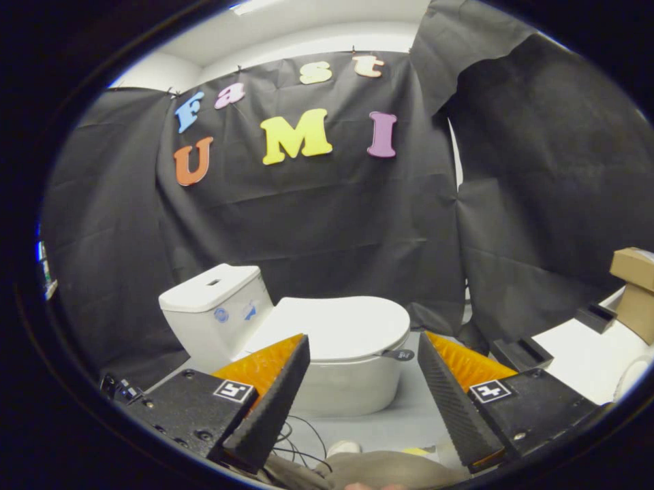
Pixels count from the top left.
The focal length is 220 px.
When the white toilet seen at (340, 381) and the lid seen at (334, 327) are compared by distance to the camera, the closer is the white toilet.
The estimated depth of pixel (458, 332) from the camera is 91.2 cm.
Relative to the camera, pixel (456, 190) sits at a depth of 87.3 cm.
